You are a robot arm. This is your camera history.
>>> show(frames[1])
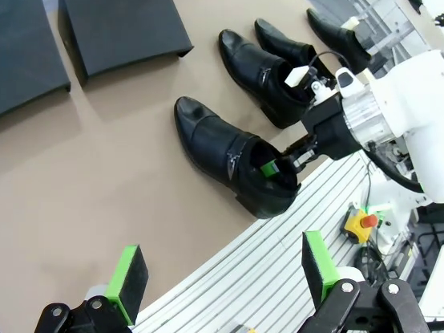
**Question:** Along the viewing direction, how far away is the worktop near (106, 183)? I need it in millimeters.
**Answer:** 447 mm

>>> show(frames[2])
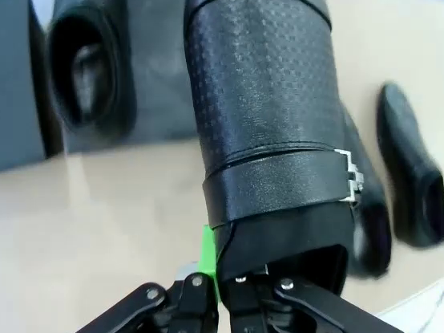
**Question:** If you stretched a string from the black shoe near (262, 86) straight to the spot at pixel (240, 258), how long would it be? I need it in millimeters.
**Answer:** 64 mm

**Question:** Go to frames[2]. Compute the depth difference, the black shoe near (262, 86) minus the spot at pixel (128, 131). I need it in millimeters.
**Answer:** -222 mm

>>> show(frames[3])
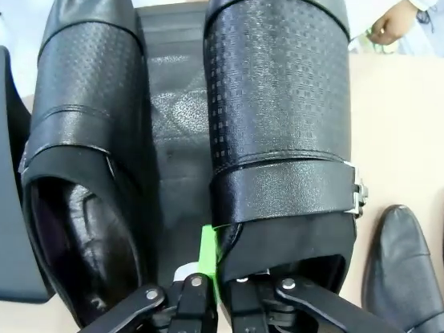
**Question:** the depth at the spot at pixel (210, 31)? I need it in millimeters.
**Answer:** 118 mm

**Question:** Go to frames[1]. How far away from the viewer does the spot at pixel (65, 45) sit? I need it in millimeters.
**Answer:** 472 mm

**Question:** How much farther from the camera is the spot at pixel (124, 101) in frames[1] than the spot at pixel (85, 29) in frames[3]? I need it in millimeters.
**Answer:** 343 mm

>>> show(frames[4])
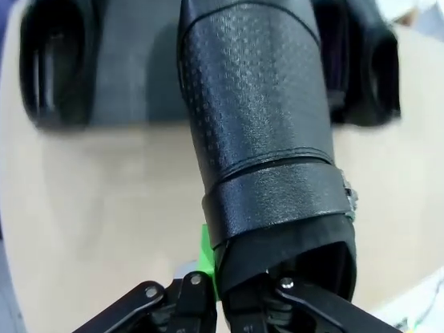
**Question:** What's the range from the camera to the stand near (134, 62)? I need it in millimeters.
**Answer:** 302 mm

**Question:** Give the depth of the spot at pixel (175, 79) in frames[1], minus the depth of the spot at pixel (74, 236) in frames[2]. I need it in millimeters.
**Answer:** 190 mm

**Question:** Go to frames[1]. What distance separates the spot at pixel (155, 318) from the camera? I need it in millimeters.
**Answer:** 534 mm

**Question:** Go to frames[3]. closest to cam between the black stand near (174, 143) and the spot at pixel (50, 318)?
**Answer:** The black stand near (174, 143)

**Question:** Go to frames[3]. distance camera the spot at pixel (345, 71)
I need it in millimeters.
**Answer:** 113 mm

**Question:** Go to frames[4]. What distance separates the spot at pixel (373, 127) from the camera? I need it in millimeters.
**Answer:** 339 mm

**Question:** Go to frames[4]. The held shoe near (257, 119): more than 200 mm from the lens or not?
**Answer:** No

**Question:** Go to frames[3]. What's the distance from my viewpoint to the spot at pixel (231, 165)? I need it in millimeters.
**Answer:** 108 mm

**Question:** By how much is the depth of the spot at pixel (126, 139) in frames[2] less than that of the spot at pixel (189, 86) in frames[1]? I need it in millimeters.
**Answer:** 245 mm

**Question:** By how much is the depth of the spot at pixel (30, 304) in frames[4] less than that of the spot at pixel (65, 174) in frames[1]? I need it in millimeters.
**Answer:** 103 mm

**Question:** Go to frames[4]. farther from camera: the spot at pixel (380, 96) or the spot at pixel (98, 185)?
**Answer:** The spot at pixel (98, 185)

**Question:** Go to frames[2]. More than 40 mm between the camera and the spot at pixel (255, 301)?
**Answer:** Yes

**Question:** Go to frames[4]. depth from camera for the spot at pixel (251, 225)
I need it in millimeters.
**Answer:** 101 mm

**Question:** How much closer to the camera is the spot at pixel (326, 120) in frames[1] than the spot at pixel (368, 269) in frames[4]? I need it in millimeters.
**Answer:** 75 mm

